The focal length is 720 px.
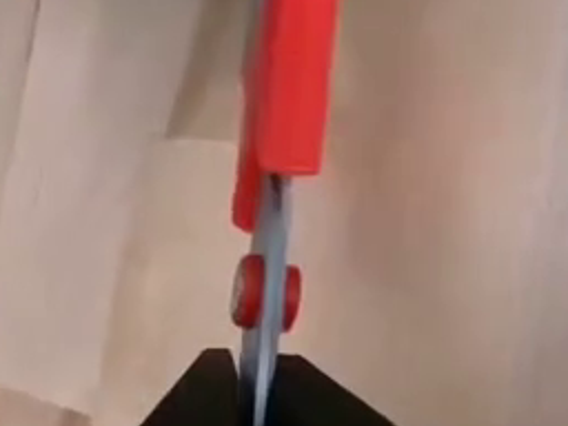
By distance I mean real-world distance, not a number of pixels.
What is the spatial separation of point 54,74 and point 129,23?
0.026 m

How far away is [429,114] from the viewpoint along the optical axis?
0.485 feet

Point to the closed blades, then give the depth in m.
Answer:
[262, 336], 0.097 m

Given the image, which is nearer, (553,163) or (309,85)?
(309,85)

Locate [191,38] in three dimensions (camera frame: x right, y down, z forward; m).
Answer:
(-0.023, -0.041, 0.174)

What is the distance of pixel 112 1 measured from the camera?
18.6cm

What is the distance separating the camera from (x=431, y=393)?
5.43 inches

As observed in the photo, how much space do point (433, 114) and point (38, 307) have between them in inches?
4.18

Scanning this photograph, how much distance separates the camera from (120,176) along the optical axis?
0.175m

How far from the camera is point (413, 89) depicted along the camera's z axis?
15.0cm

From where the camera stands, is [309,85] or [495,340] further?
[495,340]

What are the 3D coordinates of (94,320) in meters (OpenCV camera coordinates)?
(-0.047, 0.026, 0.171)

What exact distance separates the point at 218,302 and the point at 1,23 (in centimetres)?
10.9

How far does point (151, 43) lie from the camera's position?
7.02 inches

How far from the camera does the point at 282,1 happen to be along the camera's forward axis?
0.092m

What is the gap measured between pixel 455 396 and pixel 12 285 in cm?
11.5

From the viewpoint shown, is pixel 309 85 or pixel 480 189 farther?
pixel 480 189

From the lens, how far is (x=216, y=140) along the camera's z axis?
16.6 cm
